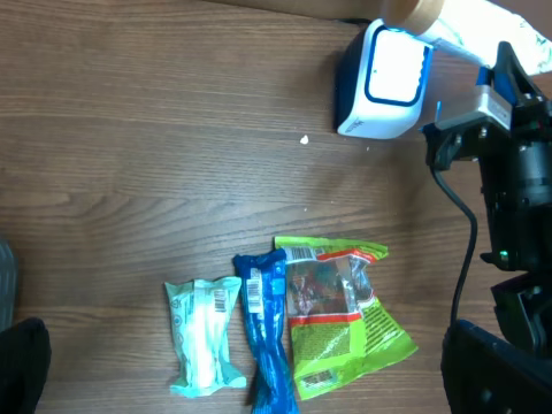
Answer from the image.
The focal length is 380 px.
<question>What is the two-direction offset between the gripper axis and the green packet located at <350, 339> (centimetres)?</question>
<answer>Shift 12.3 cm right and 24.5 cm down.</answer>
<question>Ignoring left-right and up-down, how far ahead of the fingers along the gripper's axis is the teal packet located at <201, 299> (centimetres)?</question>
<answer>Around 24.3 cm to go.</answer>
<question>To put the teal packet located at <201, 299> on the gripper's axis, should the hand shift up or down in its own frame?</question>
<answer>Shift down.</answer>
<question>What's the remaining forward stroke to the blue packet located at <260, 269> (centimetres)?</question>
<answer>Approx. 27.9 cm.</answer>
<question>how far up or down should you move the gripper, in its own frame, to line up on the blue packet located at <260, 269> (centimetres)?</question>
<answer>Move 17.7 cm down.</answer>
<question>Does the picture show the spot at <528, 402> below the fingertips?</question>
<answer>Yes.</answer>
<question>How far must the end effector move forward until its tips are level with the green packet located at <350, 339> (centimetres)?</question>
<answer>24.1 cm more.</answer>
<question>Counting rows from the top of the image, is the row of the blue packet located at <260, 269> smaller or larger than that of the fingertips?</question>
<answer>The row number is smaller for the blue packet located at <260, 269>.</answer>
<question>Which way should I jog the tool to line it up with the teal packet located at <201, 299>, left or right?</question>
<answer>Hmm, left.</answer>
